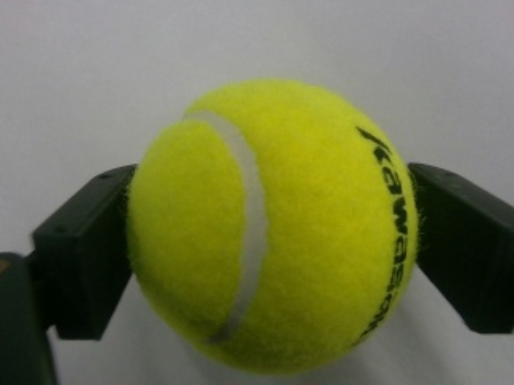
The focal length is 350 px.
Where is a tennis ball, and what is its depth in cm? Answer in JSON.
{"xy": [272, 230], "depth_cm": 5.5}
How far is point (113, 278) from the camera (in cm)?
7.8
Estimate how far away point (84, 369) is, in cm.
11.4
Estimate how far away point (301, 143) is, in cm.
5.7
